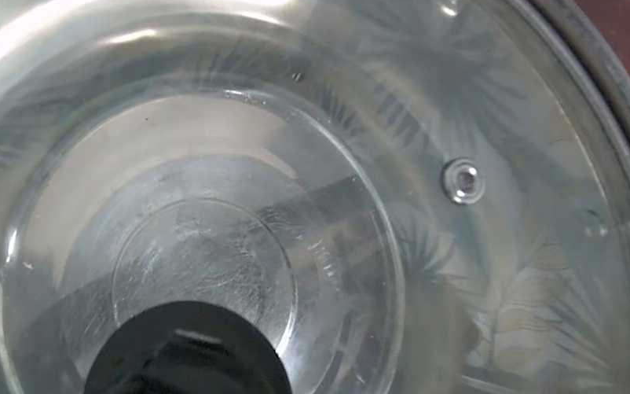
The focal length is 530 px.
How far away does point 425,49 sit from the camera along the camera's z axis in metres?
0.167

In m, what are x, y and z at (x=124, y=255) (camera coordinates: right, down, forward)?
(-0.090, 0.026, 0.236)

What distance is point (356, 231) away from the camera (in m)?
0.255

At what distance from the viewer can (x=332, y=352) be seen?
0.838 feet

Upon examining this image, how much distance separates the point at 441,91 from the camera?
0.574 ft

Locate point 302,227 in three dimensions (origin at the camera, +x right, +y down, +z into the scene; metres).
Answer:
(-0.008, 0.013, 0.252)

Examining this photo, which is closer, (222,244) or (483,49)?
(483,49)

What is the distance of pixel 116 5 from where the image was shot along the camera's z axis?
0.153 m

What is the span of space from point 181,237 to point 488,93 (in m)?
0.142

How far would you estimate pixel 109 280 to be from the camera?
0.768 ft

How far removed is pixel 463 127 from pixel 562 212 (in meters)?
0.036

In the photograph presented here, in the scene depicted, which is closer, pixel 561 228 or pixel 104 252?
pixel 561 228

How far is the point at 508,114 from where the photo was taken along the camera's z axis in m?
0.167

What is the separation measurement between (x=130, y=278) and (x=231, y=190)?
2.41 inches

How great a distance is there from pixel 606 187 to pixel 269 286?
14.0 cm

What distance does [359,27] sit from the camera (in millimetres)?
168

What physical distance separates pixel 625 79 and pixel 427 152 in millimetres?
63

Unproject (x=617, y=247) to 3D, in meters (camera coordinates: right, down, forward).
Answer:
(0.079, 0.012, 0.163)

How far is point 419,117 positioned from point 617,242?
64 mm

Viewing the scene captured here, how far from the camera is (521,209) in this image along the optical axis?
182 mm
